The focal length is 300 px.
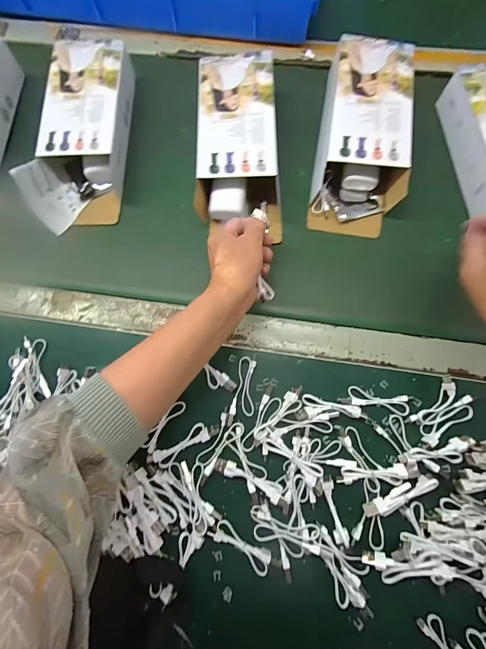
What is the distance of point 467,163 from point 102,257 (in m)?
0.501

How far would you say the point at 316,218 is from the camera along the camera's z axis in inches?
16.02

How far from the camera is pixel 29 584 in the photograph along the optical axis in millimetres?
167

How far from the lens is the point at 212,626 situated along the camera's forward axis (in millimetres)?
301

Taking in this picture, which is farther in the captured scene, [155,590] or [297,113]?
[297,113]

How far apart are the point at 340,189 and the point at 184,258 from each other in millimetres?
252

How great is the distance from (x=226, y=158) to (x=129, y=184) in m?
0.145

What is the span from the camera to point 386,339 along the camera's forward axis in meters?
0.361

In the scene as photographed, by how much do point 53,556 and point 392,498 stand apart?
297 millimetres

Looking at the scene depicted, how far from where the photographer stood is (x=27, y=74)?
1.500 feet

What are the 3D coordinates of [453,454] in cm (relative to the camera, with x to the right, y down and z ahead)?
(21.9, 13.5, 31.8)

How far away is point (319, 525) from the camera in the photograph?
0.306m

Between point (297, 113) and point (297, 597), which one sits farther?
point (297, 113)

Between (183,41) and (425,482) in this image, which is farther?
(183,41)

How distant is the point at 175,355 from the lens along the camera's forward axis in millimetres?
258

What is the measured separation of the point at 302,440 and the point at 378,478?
0.283 feet

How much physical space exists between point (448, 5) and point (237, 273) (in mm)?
594

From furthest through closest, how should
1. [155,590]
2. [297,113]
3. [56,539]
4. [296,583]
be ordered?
[297,113]
[296,583]
[155,590]
[56,539]

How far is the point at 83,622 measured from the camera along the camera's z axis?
19.4 cm

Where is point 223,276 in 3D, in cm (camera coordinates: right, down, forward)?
(-1.8, -4.5, 28.7)

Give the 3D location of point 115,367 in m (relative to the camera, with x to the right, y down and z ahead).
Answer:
(-0.107, 0.036, 0.252)

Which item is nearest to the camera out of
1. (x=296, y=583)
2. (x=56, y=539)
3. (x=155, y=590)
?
(x=56, y=539)

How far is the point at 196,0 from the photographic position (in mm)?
476
